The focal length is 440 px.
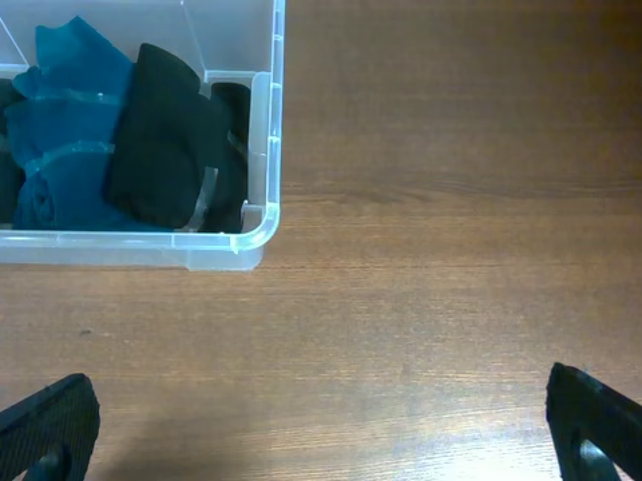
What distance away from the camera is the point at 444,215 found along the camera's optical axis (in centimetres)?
47.6

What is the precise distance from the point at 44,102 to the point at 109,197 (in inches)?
5.08

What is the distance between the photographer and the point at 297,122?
501 mm

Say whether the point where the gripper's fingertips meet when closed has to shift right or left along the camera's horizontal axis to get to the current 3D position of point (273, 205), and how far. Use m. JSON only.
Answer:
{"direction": "left", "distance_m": 0.030}

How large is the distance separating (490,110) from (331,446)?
418 millimetres

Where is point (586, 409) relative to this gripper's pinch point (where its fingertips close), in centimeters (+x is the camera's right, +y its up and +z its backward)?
(5.2, 0.4, 1.5)

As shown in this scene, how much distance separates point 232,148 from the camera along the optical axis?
39.6 cm

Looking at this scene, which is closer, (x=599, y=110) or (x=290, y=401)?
(x=290, y=401)

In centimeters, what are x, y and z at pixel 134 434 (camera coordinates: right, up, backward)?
(-16.6, -17.3, -37.8)

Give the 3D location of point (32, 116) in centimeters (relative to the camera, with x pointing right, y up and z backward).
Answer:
(-26.3, 11.3, -38.1)

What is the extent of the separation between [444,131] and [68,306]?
0.446 meters

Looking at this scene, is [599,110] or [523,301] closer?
[523,301]

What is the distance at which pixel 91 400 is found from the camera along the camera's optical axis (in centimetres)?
8.3

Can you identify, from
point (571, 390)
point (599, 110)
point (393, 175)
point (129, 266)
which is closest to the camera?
point (571, 390)

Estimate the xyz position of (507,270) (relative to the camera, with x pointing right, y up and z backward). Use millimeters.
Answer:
(194, -31, -461)

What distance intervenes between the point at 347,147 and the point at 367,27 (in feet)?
0.598

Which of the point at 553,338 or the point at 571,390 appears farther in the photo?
the point at 553,338

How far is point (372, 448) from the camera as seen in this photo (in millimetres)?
392

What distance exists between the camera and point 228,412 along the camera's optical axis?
1.283 feet

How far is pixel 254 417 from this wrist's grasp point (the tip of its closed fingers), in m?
0.328

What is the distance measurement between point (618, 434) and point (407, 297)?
1.222ft

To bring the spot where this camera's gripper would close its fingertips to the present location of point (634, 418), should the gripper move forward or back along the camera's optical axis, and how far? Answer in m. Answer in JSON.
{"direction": "back", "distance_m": 0.026}

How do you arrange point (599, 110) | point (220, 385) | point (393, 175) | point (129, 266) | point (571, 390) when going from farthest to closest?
point (599, 110), point (393, 175), point (129, 266), point (220, 385), point (571, 390)

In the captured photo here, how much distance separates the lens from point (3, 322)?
0.399m

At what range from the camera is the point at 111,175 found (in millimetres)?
355

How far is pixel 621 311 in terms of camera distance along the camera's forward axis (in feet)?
1.499

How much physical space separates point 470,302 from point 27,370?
1.411 ft
